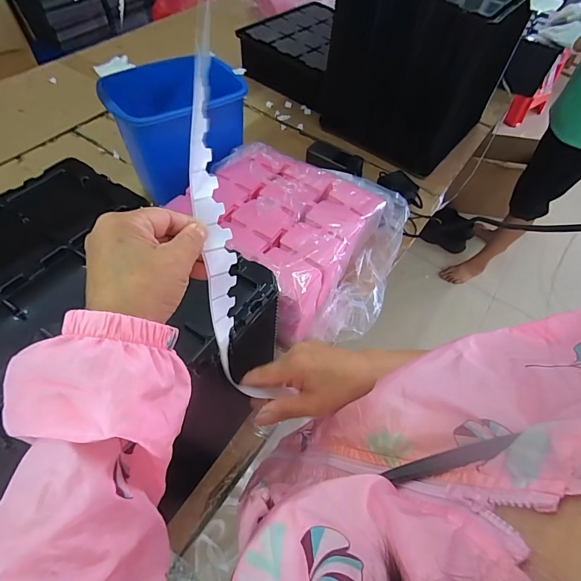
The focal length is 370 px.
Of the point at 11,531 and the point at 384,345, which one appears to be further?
the point at 384,345

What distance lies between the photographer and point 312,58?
3.541ft

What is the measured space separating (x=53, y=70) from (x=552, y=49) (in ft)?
4.929

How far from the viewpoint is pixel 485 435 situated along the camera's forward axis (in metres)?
0.200

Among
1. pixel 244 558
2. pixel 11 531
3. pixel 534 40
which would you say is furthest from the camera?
pixel 534 40

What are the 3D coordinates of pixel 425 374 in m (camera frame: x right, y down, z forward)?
(0.096, 0.060, 0.256)

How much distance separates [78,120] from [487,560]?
4.070 ft

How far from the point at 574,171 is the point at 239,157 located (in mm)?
1340

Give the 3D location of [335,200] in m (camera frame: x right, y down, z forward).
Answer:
(0.089, -0.170, 0.714)

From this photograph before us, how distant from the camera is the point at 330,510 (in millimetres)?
206

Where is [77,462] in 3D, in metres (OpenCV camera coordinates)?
(-0.106, 0.087, 0.189)

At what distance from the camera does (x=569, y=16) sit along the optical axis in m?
1.238

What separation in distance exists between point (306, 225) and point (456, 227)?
4.791 feet

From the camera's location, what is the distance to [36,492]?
18.6cm

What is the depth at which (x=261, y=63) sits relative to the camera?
1116 mm

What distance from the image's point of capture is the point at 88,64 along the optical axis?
122.0 cm

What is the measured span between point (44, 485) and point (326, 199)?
618 mm

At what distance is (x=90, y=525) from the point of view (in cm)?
19.0

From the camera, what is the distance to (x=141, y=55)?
4.508 ft

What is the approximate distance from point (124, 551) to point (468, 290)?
178.6 cm

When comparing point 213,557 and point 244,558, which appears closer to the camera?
point 244,558

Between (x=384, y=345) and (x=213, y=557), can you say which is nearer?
(x=213, y=557)

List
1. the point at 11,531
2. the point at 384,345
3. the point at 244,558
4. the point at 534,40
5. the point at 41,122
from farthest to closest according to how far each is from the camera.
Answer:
the point at 384,345 → the point at 534,40 → the point at 41,122 → the point at 244,558 → the point at 11,531
